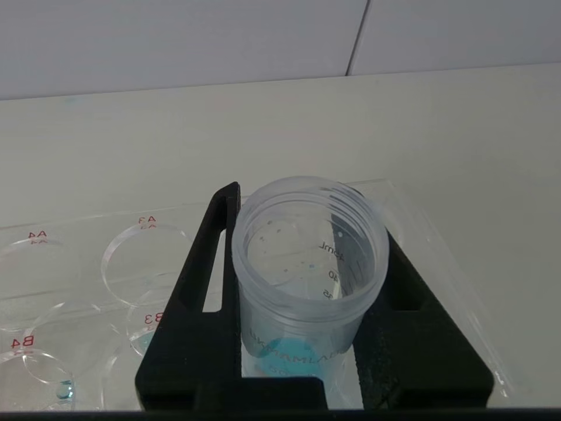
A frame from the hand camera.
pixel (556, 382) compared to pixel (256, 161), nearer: Pixel (556, 382).
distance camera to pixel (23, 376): 0.158 m.
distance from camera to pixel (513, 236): 0.245 m.
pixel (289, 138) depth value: 0.272 m.
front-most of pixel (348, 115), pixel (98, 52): Pixel (98, 52).
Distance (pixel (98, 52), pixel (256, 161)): 0.134 m.
